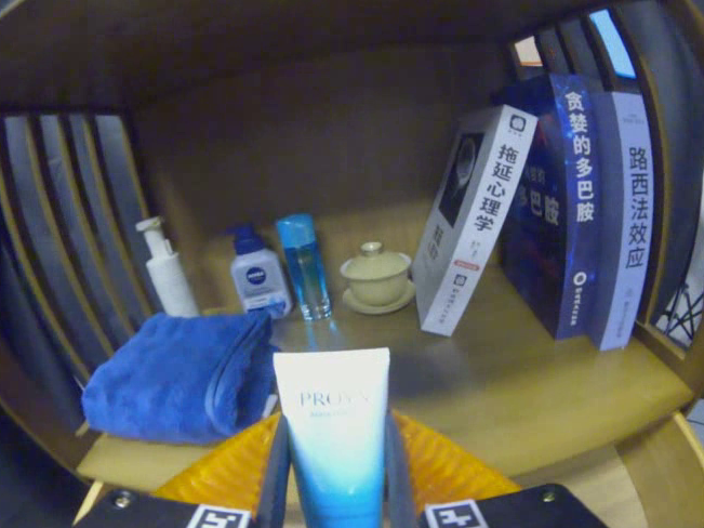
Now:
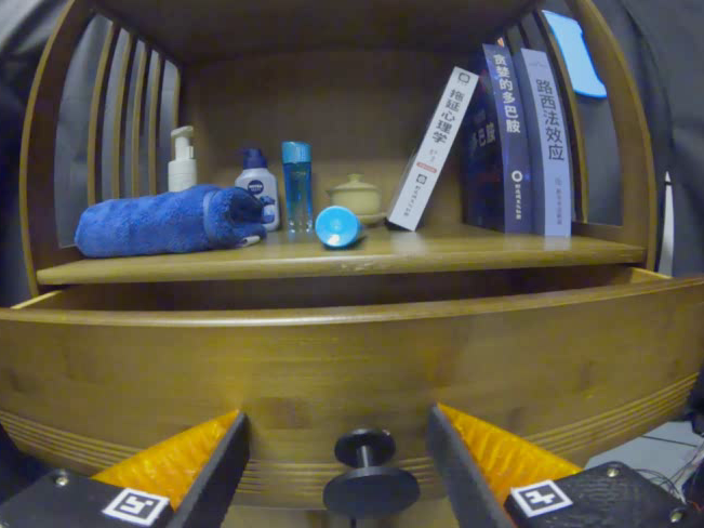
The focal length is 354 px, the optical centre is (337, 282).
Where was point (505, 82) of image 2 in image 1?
[581, 142]
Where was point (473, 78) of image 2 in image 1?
[530, 122]
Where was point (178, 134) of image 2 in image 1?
[147, 228]
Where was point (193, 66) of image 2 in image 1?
[137, 110]
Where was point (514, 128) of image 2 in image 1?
[586, 214]
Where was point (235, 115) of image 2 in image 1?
[208, 165]
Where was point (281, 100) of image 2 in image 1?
[261, 137]
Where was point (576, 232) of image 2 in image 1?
[635, 338]
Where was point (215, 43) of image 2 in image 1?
[154, 80]
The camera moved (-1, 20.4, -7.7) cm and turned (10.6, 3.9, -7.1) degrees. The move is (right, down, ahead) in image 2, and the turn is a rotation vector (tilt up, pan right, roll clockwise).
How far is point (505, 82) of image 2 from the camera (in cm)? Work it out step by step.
Same point in image 1: (581, 142)
Lens distortion: too large to triangulate
Depth by eye ≈ 31.2 cm
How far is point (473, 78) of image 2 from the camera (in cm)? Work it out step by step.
Same point in image 1: (530, 122)
Lens distortion: too large to triangulate
Depth by eye ≈ 34.7 cm
